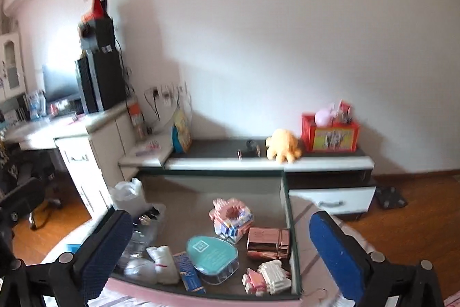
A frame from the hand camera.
**Question:** Tell me if the yellow plush octopus near 281,144 would slide into a 0.12 meters opening without touching the sides.
**Answer:** No.

**Question:** Work out how far the red box near 336,136 is from the camera's viewpoint. No need to be exact.
**Answer:** 1.08 meters.

**Question:** Which of the yellow plush octopus near 281,144 and the white plush toy near 165,267 is at the front, depth-wise?
**Answer:** The white plush toy.

